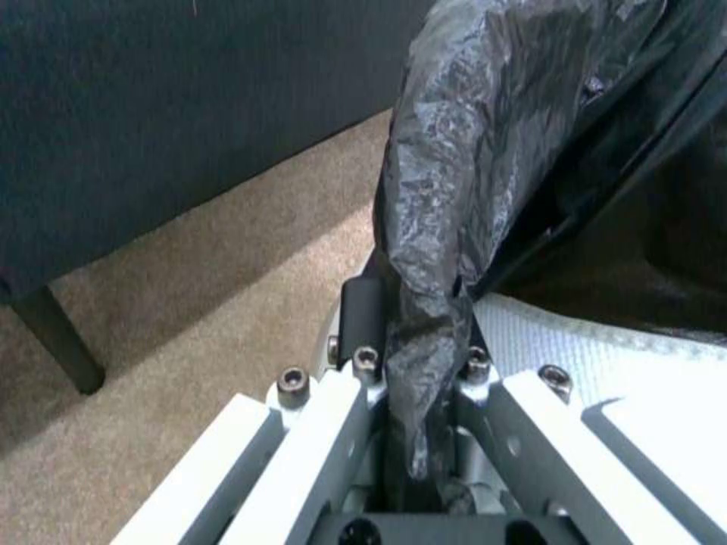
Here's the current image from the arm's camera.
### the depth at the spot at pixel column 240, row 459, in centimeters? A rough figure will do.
8 centimeters.

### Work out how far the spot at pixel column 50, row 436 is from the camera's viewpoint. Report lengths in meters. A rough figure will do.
0.37 meters.

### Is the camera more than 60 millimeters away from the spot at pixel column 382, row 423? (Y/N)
Y.

